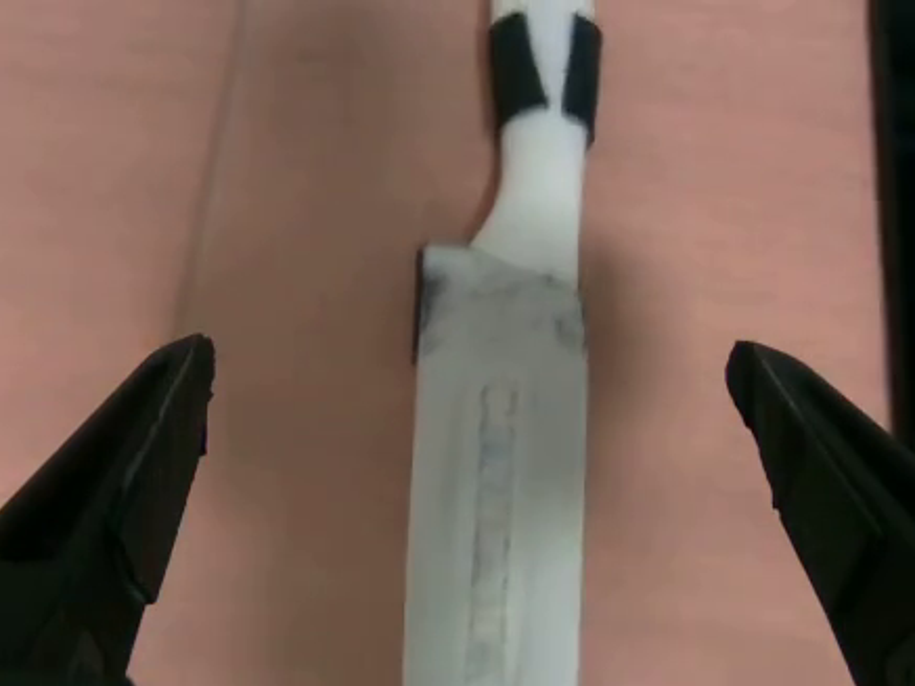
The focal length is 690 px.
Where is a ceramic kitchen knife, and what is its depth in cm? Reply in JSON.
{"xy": [491, 502], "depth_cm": 15.7}
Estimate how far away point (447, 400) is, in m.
0.165
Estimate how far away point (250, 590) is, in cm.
16.2
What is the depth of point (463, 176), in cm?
19.5
